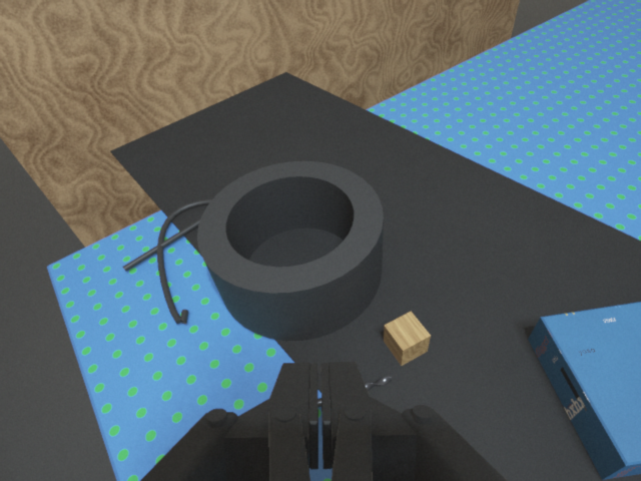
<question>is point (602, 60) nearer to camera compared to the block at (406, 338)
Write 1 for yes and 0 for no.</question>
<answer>0</answer>
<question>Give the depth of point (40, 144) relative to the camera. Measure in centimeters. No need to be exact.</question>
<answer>51</answer>
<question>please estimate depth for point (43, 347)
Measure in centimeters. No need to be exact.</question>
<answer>104</answer>
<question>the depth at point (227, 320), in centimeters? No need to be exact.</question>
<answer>25</answer>
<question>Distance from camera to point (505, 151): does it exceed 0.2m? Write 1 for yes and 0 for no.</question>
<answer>1</answer>
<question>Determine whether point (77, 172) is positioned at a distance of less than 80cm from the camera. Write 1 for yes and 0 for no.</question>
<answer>1</answer>
